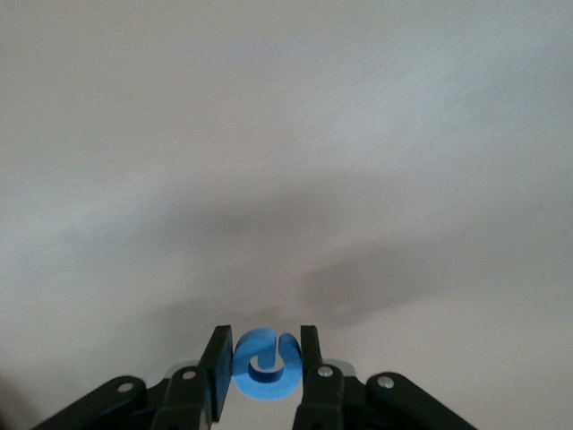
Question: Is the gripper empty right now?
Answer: No, it's holding something.

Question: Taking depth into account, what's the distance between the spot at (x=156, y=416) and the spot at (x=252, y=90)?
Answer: 15.9 cm.

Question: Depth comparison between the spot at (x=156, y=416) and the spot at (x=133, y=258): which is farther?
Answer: The spot at (x=133, y=258).

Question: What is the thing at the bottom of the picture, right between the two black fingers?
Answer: It's a curled blue piece that looks like a letter G.

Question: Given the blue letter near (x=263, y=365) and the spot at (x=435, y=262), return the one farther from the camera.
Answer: The spot at (x=435, y=262).

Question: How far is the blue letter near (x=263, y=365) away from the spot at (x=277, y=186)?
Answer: 9.5 cm.

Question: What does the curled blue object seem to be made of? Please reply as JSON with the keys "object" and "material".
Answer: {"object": "curled blue object", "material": "foam or plastic"}

